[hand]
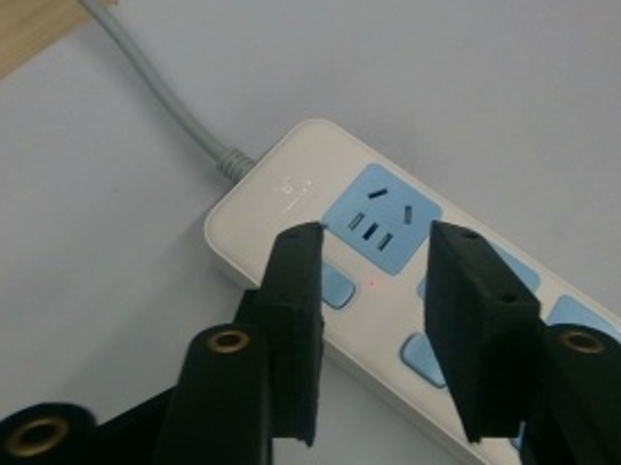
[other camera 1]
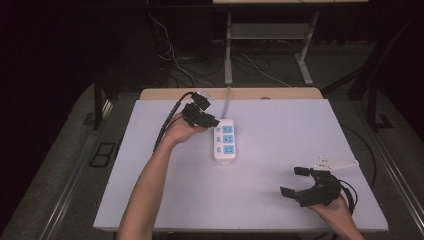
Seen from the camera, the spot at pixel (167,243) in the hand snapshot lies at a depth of 0.20 m.
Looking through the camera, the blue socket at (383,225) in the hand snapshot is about 0.18 m away.
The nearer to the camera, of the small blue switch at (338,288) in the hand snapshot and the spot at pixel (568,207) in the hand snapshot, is the small blue switch at (338,288) in the hand snapshot.
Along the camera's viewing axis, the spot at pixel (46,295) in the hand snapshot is 0.19 m out.
